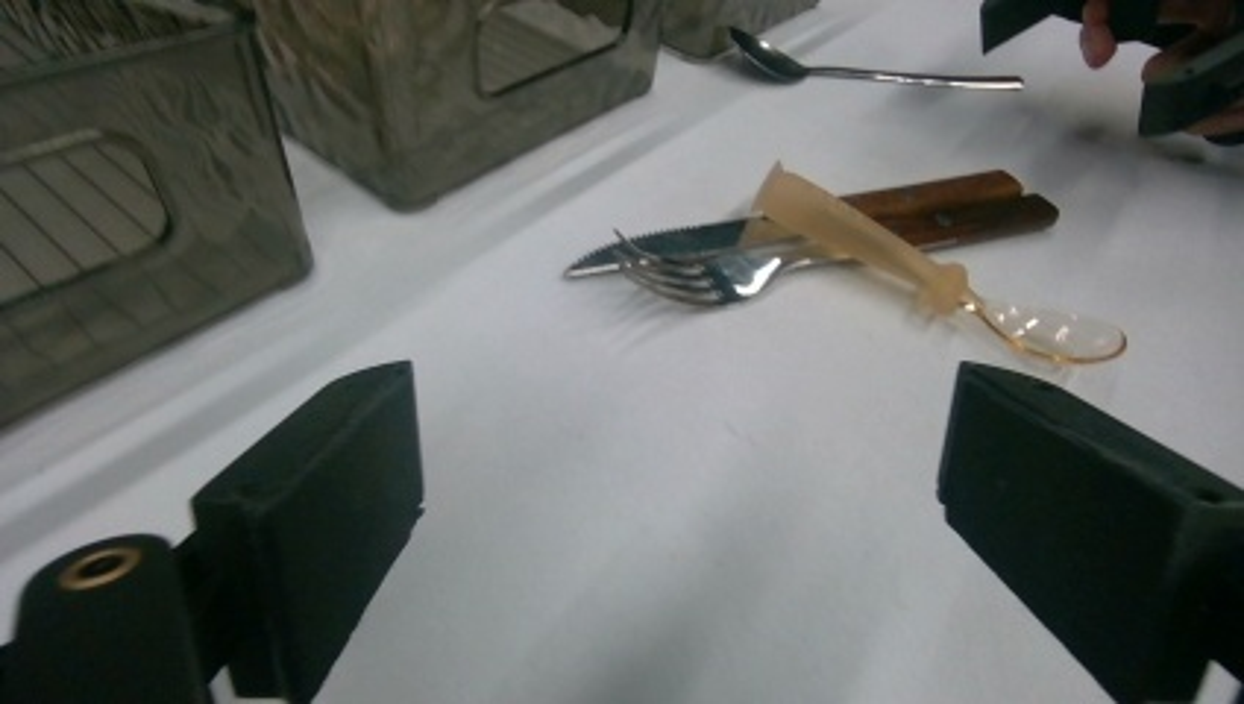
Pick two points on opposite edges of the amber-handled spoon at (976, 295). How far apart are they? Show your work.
Real size ≈ 13.0 cm
Edges: (762, 193), (1109, 359)
Size in the image = √((1109 - 762)² + (359 - 193)²) = 385 px
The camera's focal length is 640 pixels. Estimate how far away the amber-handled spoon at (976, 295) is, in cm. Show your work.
Distance = focal length · real size / size in the image = 640 · 13.0 / 385 = 21.6 cm
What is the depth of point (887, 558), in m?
0.160
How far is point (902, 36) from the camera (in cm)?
39.1
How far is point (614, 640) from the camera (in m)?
0.139
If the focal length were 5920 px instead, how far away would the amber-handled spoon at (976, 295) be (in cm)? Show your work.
Distance = focal length · real size / size in the image = 5920 · 13.0 / 385 = 199.9 cm
